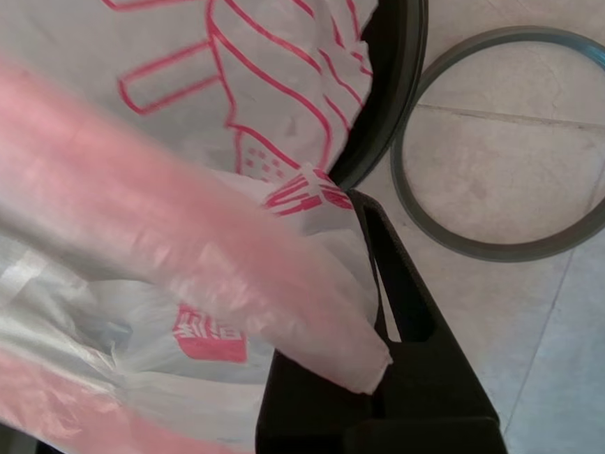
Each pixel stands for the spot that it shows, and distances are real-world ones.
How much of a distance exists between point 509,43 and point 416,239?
0.780ft

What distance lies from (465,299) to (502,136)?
0.215 meters

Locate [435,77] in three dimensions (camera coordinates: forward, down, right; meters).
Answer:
(0.464, -0.157, 0.140)

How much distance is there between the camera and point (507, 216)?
0.511 metres

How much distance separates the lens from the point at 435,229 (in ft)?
1.758

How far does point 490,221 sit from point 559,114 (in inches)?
5.33

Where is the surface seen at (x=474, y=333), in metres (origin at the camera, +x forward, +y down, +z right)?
(0.593, 0.142, 0.230)

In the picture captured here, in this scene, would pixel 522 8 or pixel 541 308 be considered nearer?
pixel 522 8

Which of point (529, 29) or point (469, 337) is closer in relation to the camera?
point (529, 29)

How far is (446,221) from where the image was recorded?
0.533m

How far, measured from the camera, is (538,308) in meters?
0.551

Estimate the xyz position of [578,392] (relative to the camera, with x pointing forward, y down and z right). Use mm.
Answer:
(590, 222, 369)

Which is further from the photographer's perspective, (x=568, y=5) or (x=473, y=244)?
(x=473, y=244)

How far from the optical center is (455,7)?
17.07 inches

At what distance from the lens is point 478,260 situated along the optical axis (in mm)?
545

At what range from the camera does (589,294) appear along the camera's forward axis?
0.524 m

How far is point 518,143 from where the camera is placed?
0.472m

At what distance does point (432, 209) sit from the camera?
529mm

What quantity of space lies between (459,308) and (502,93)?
275 mm

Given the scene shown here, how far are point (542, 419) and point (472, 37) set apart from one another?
0.527 metres

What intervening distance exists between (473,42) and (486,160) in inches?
4.97
